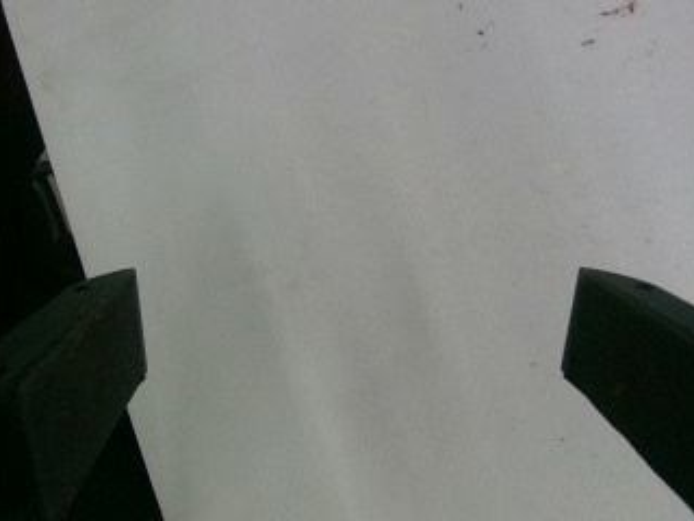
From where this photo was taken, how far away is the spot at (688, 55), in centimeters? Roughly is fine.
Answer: 19 centimeters
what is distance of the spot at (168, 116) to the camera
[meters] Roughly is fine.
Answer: 0.20 meters
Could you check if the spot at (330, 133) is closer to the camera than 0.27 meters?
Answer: Yes
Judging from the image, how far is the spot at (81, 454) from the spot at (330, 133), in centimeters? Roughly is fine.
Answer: 15 centimeters
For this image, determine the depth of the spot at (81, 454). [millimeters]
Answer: 69 millimeters
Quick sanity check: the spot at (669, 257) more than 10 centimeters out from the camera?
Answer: Yes
